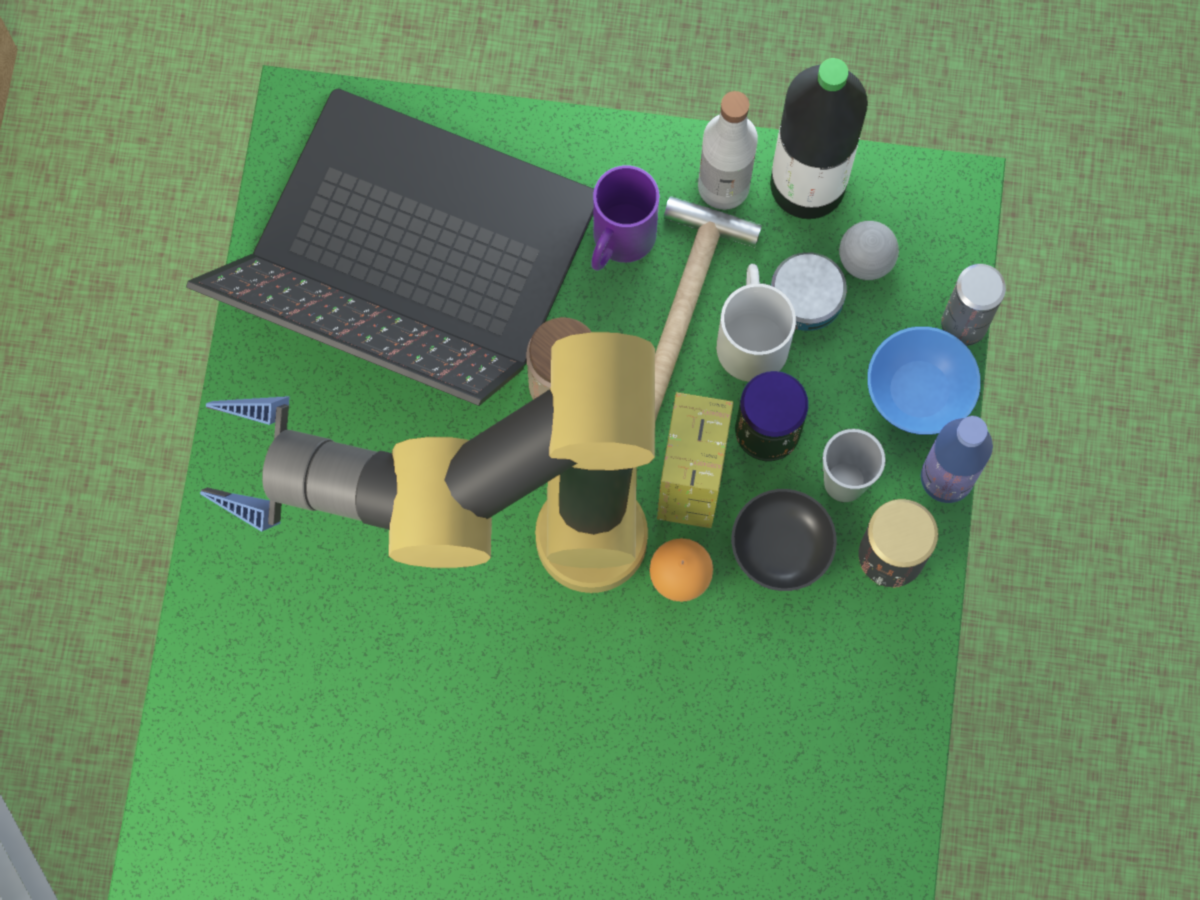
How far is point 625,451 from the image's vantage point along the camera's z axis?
2.18 m

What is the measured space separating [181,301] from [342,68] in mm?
452

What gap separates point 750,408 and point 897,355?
0.22 metres

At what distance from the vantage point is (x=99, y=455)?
3671 millimetres

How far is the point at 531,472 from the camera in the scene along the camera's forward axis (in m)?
2.21

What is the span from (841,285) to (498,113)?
451mm

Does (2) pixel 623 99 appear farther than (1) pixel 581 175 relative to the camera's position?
Yes

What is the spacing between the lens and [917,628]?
2694 millimetres

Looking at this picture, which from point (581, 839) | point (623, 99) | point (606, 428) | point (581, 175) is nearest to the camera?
point (606, 428)

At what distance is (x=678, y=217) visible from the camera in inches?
110.22

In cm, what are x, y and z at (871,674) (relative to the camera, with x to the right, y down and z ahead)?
(29.7, 24.5, 268.0)

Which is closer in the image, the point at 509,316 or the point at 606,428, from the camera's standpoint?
the point at 606,428

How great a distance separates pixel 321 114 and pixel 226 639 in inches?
24.51

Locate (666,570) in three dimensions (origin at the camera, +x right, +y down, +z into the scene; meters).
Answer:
(0.072, 0.130, 2.650)

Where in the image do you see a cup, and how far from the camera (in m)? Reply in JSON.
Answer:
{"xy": [851, 464], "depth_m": 2.739}

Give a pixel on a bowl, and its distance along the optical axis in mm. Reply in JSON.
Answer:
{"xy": [783, 540], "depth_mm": 2716}

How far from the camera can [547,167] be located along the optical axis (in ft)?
9.31

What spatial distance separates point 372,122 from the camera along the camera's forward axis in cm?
284.0

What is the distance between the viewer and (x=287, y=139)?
9.339 feet
